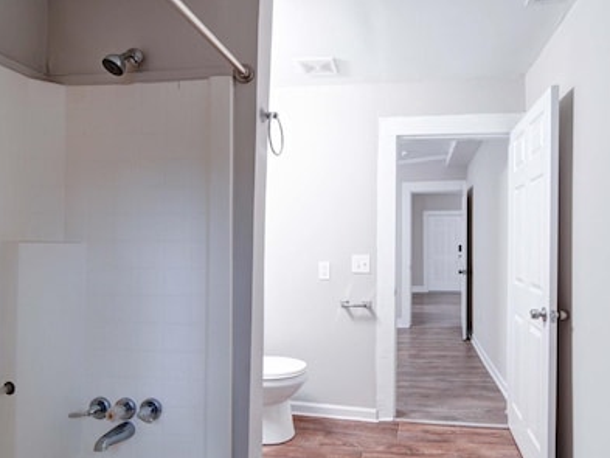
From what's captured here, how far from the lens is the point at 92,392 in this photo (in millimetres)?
1666

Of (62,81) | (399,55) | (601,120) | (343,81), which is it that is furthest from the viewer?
(343,81)

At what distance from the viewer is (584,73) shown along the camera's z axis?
163cm

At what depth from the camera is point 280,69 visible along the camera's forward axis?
8.78ft

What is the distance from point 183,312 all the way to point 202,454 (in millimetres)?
510

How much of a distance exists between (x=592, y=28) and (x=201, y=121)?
5.29 feet

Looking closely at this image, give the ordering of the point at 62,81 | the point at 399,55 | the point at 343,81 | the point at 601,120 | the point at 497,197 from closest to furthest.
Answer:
the point at 601,120 < the point at 62,81 < the point at 399,55 < the point at 343,81 < the point at 497,197

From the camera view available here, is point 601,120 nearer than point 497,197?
Yes

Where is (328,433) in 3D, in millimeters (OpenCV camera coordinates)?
(165, 1307, 2549)

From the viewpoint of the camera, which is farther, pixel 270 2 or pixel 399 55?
pixel 399 55

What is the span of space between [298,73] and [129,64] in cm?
126

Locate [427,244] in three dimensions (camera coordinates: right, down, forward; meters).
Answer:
(2.65, 0.34, 8.38)

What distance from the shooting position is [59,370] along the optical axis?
164cm

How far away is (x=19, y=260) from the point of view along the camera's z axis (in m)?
1.58

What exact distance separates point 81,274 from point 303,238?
149cm

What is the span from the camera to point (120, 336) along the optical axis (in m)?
1.65

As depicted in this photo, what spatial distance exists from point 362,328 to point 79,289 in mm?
1697

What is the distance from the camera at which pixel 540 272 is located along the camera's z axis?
1.88 m

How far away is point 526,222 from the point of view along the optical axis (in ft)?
7.06

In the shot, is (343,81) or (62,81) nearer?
(62,81)

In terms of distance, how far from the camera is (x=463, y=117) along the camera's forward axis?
261 centimetres

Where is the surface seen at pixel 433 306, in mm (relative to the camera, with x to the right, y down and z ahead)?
(2445, 1459, 7296)

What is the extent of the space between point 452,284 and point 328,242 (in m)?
6.34
